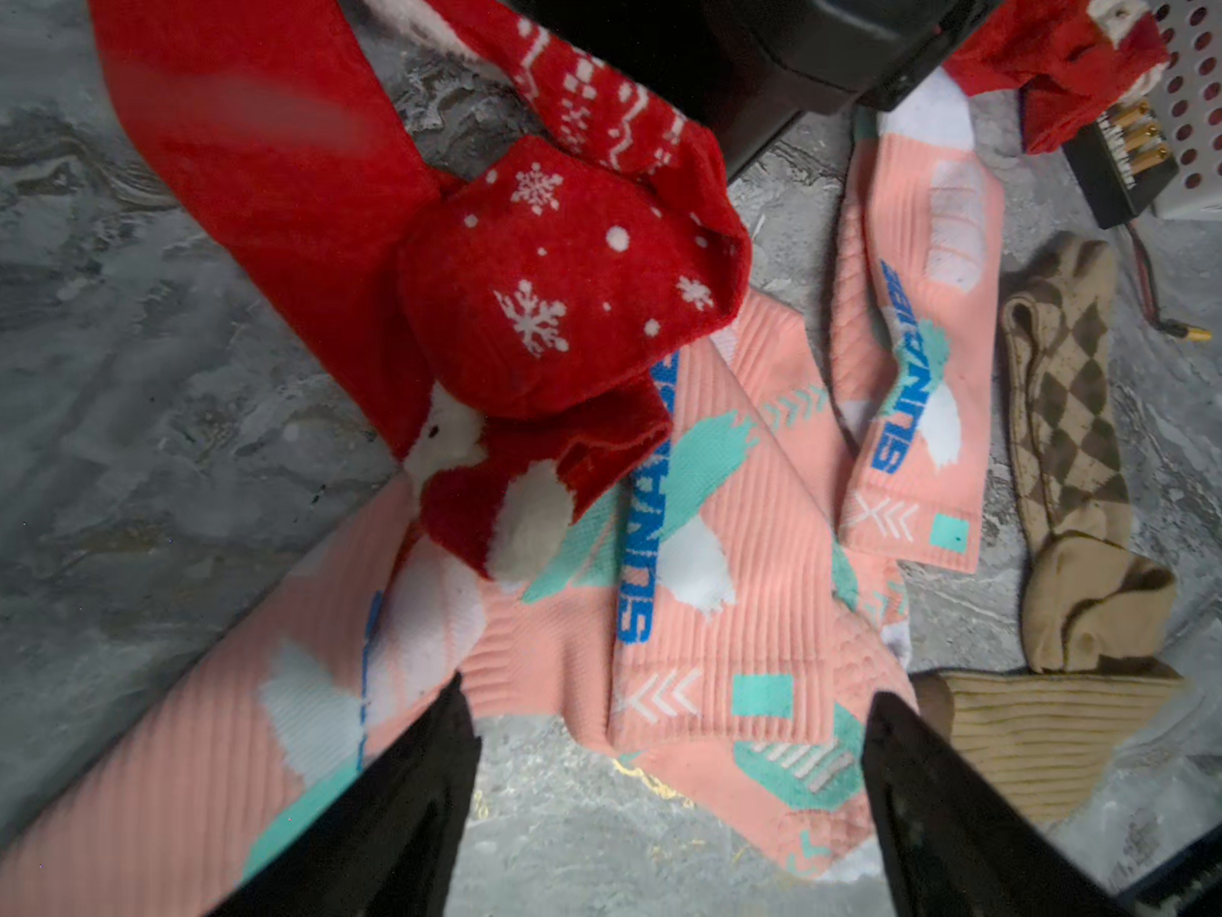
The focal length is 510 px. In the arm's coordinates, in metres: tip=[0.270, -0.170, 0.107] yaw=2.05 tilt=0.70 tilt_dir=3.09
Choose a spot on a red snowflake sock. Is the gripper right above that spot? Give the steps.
Red snowflake sock: pixel (486, 307)
Where the gripper would land: (573, 624)
Gap right in the image ≈ -0.033 m
Gap up in the image ≈ 0.089 m
Image right, in the arm's axes = (cos(yaw), sin(yaw)) = (cos(2.05), sin(2.05)) = (-0.461, 0.887)
Image up, in the arm's axes = (-sin(yaw), cos(yaw)) = (-0.887, -0.461)
Move = gap right × image right + gap up × image up = -0.033 × (-0.461, 0.887) + 0.089 × (-0.887, -0.461) = (-0.064, -0.070) m
New position = tip + move = (0.270, -0.170) + (-0.064, -0.070) = (0.206, -0.240) m
Distance to move = √((-0.064)² + (-0.070)²) = 0.095 m
Lined up (within 0.02 m)? 0.095 ≥ 0.02, so no
